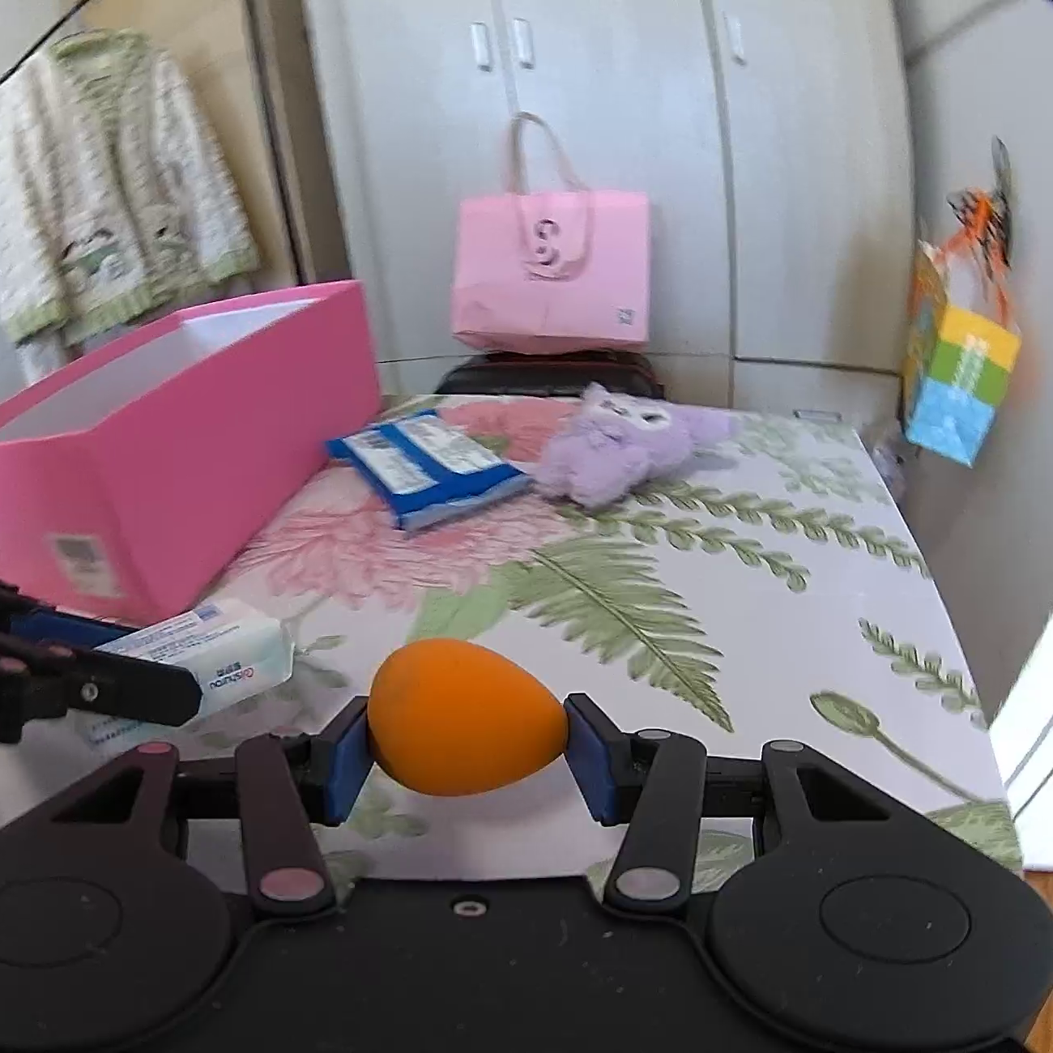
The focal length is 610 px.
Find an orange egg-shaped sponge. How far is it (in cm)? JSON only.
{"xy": [460, 722], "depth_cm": 12.0}
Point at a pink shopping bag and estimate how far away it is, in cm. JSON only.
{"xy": [550, 272], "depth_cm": 85.3}
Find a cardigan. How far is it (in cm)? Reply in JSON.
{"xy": [114, 214], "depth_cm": 81.9}
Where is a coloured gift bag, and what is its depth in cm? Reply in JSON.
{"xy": [965, 342], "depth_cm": 47.0}
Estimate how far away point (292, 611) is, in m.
0.274
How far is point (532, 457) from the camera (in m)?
0.376
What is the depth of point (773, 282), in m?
0.862
